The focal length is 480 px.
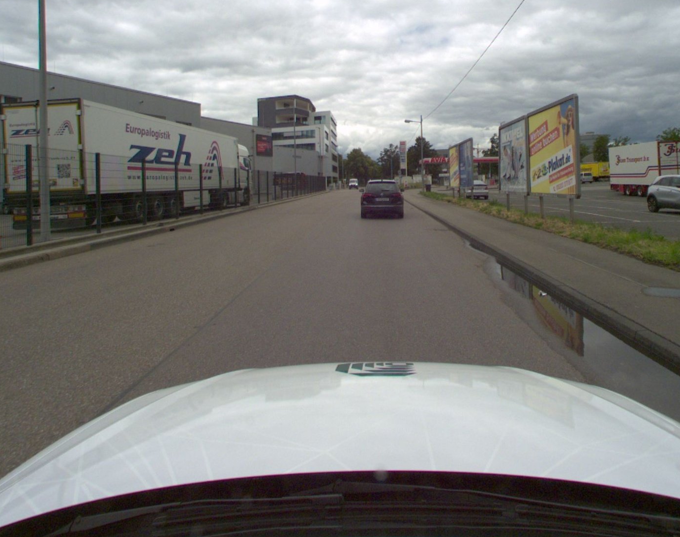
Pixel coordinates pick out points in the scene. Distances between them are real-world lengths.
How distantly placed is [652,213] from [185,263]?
17.6 meters

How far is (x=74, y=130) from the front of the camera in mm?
13965

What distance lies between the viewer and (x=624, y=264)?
294 inches

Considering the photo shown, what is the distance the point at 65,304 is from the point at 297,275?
10.5ft

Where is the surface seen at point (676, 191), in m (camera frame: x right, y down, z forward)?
(13.28, -2.93, 17.77)

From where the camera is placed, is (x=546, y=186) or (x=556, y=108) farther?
(x=546, y=186)

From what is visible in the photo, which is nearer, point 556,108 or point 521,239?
point 521,239

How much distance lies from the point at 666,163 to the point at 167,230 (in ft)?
107

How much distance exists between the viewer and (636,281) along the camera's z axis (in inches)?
248

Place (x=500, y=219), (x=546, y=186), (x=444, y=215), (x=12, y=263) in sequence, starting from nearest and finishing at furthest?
(x=12, y=263) → (x=546, y=186) → (x=500, y=219) → (x=444, y=215)

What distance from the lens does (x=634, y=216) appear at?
16.7 metres

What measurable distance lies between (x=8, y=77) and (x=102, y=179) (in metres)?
23.3

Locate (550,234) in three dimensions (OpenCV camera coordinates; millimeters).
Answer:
(5177, -816, 11404)

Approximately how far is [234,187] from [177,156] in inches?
269

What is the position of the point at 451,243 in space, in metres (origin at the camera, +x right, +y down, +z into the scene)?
(2.77, -0.64, 11.74)

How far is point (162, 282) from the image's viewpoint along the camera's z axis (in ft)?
25.1

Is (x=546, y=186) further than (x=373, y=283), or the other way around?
(x=546, y=186)

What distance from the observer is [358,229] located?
15.2 metres

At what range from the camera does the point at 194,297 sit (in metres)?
6.74

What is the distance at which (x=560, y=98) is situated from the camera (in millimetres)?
12471

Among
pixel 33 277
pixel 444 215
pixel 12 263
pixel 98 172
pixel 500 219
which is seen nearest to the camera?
pixel 33 277

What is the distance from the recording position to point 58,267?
931 centimetres

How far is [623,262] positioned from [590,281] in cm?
162
